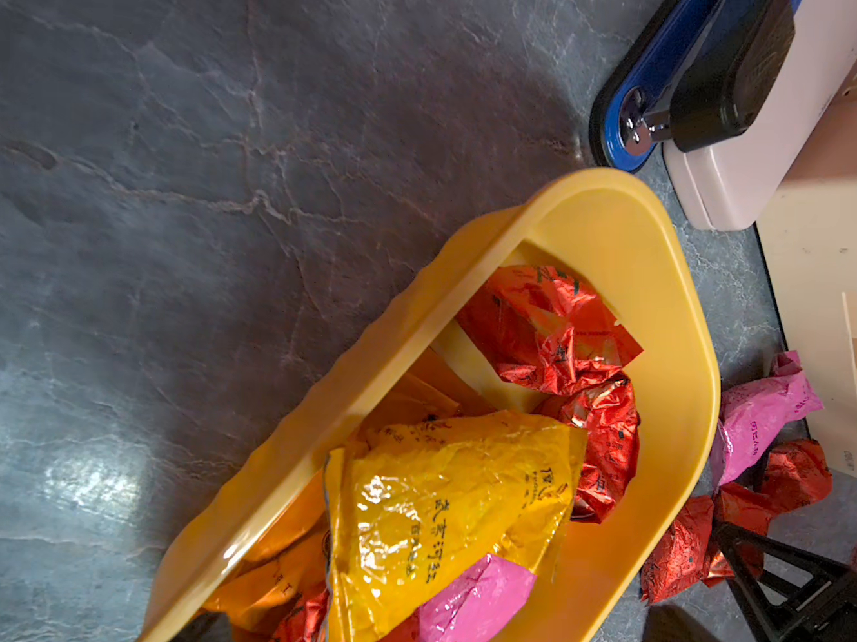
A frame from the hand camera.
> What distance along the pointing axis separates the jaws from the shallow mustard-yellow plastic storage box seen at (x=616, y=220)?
around 4.2 inches
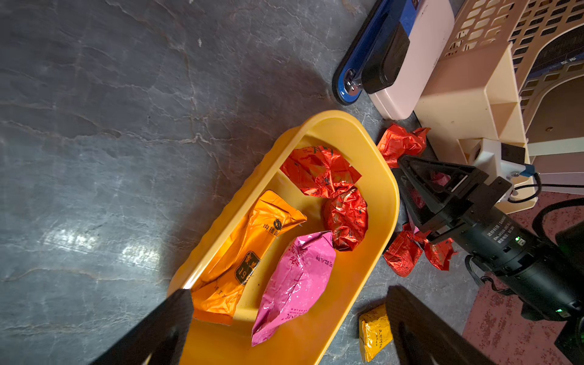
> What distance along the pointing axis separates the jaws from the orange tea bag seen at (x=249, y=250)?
around 3.2 inches
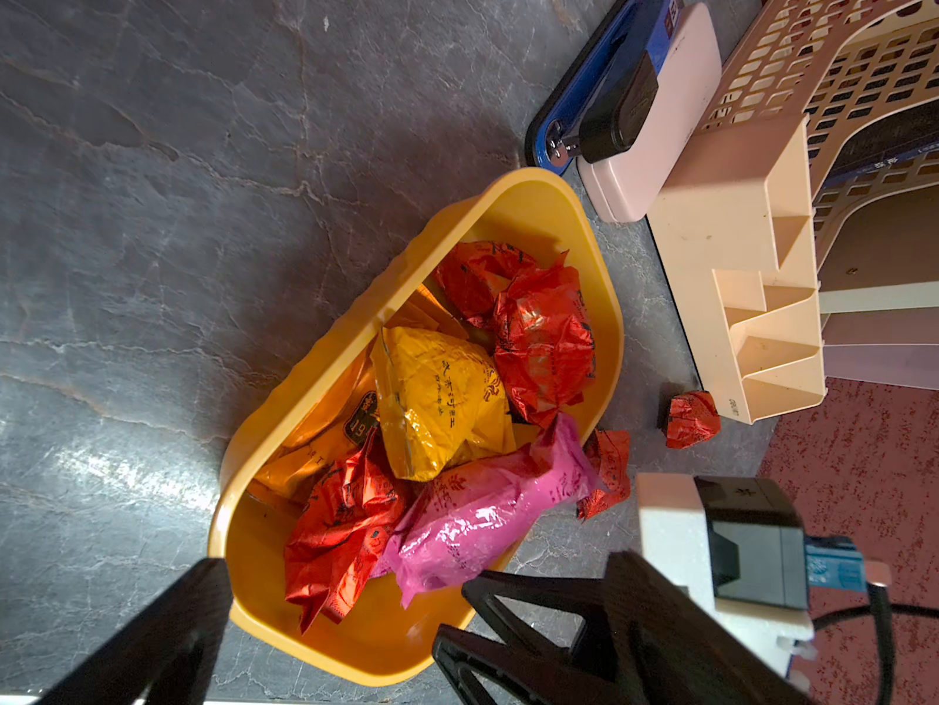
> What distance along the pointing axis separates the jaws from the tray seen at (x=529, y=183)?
around 5.8 inches
